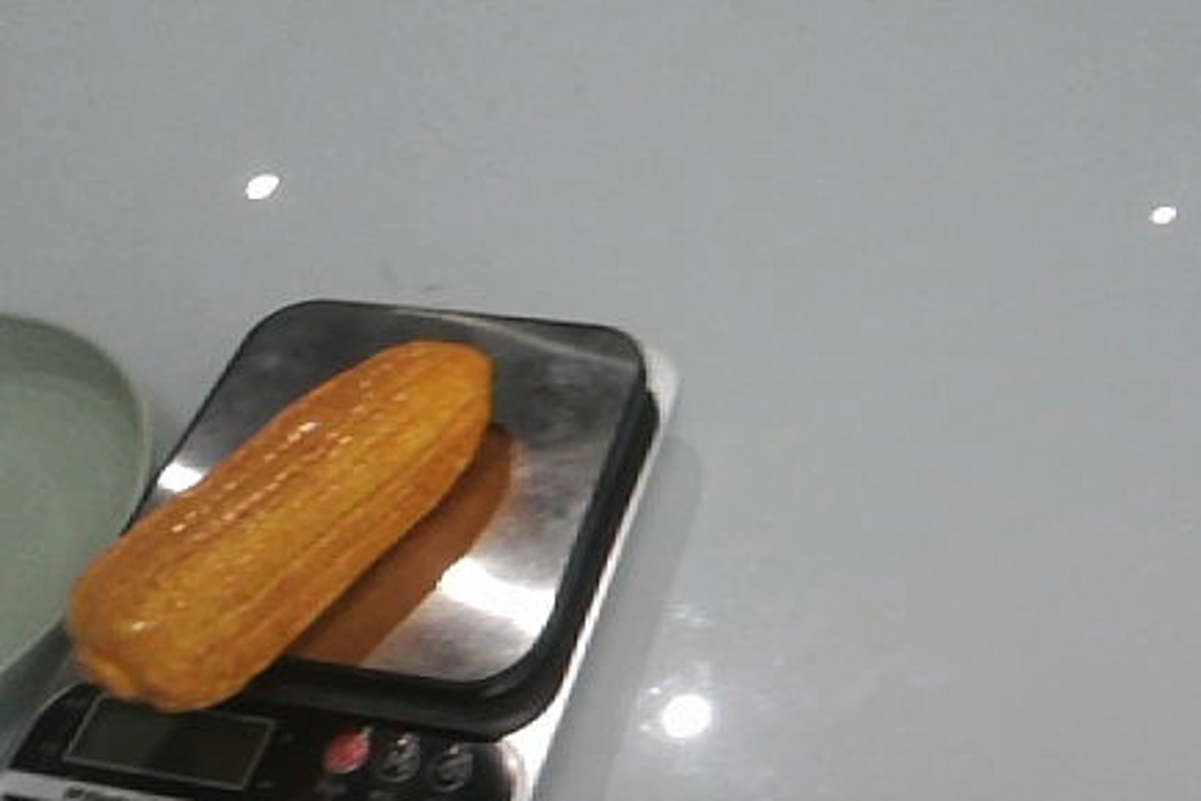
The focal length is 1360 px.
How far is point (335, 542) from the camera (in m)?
0.36
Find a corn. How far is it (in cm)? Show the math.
Location: (230, 567)
Endpoints: (98, 684), (479, 352)
Span in the image = sqrt((479 - 98)**2 + (684 - 352)**2) = 505 px
Real span ~ 13.5 cm
Depth = focal length * real span / span in the image = 1360 * 13.5 / 505 = 36.4 cm
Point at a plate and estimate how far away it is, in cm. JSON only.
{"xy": [20, 435], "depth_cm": 47.4}
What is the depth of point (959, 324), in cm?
47.8
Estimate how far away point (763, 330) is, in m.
0.49
